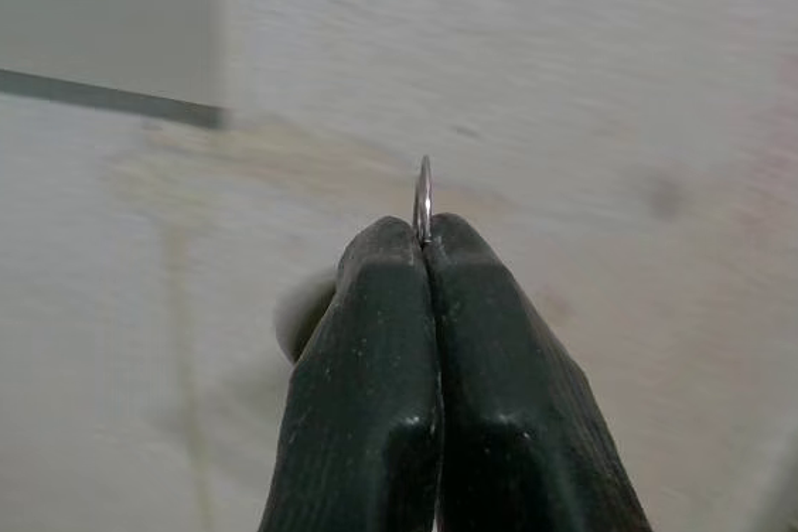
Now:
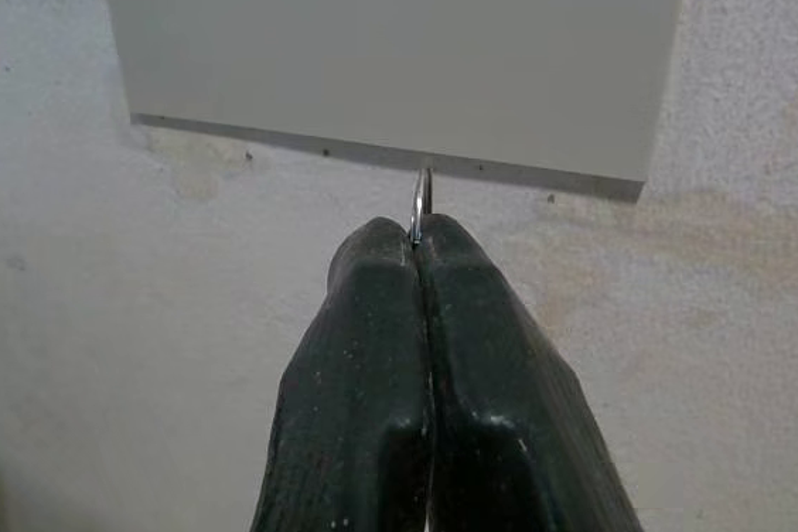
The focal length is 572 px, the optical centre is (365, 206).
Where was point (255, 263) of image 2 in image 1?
out of view
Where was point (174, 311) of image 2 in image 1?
out of view
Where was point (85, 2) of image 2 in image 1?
out of view
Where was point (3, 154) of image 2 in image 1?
out of view
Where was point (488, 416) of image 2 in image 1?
on the gripper
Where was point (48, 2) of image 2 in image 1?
out of view
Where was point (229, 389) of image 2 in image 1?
out of view
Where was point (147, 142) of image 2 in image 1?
out of view
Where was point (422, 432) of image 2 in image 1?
on the gripper
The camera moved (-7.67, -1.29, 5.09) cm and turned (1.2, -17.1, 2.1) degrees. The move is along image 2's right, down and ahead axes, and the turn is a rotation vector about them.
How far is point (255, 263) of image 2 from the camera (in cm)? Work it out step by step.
Match in image 1: out of view, so can't triangulate
Estimated depth ~ 30.9 cm
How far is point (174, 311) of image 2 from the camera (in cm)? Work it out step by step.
Match in image 1: out of view, so can't triangulate
Estimated depth ~ 36.7 cm
